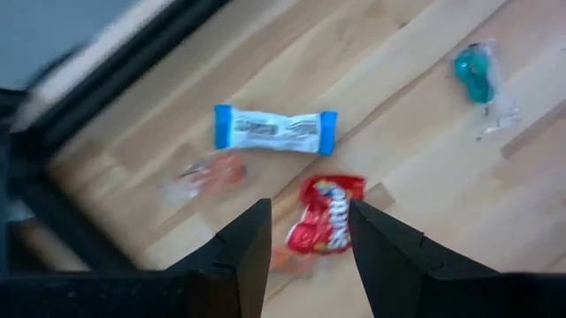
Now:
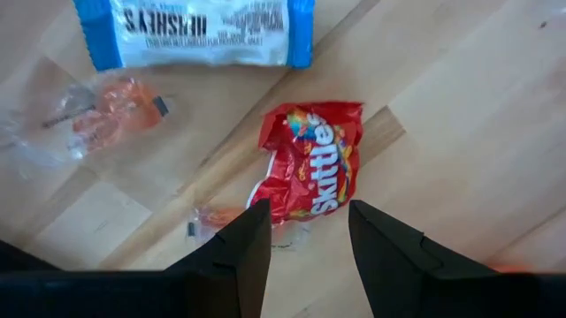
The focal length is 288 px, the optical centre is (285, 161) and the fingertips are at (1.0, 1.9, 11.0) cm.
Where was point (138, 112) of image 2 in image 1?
[230, 173]
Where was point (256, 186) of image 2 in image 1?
[294, 226]
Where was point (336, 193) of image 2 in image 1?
[346, 233]
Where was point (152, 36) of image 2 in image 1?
[249, 133]
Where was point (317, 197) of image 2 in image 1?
[332, 235]
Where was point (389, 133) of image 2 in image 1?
[384, 200]
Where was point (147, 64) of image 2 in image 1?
[241, 147]
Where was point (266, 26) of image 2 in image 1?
[309, 131]
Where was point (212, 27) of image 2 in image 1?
[280, 131]
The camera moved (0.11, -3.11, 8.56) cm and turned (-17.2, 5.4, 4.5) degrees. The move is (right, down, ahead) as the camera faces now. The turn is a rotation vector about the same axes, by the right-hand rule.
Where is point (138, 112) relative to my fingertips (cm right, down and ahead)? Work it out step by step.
Same point in image 1: (230, 173)
Lens distortion: small
With the camera's turn undone = (230, 173) rotated by (17.2, -5.4, -4.5) degrees = (197, 90)
Parallax in x = 197 - 138 = 59 px
Pixels from centre = 197 - 285 = -88 px
Depth = (focal length * move right - pixels from centre * move ahead) / parallax = (288 * 0.11 - (-88) * 8.56) / 59 = (31.68 - (-753.28)) / 59 = 784.96 / 59 = 13.3 cm
Right of the camera = (x - centre x) * depth / focal length = (138 - 285) * 13.3 / 288 = -6.8 cm
Down from the camera = (y - centre y) * depth / focal length = (112 - 161) * 13.3 / 288 = -2.3 cm
Offset = (right, down, depth) - fingertips = (-6.8, -2.3, 13.3) - (1.0, 1.9, 11.0) = (-7.8, -4.2, 2.3) cm
Would the fingertips close on that exact spot? no
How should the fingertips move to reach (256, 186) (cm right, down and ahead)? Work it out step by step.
Same point in image 1: (294, 226)
Lens distortion: small
With the camera's turn undone = (294, 226) rotated by (17.2, -5.4, -4.5) degrees = (268, 139)
Parallax in y = 139 - 186 = -47 px
Pixels from centre = 139 - 161 = -22 px
Depth = (focal length * move down - pixels from centre * move ahead) / parallax = (288 * (-3.11) - (-22) * 8.56) / (-47) = (-895.68 - (-188.32)) / (-47) = -707.36 / (-47) = 15.1 cm
Right of the camera = (x - centre x) * depth / focal length = (256 - 285) * 15.1 / 288 = -1.5 cm
Down from the camera = (y - centre y) * depth / focal length = (186 - 161) * 15.1 / 288 = 1.3 cm
Offset = (right, down, depth) - fingertips = (-1.5, 1.3, 15.1) - (1.0, 1.9, 11.0) = (-2.5, -0.6, 4.1) cm
Would the fingertips close on that exact spot? no
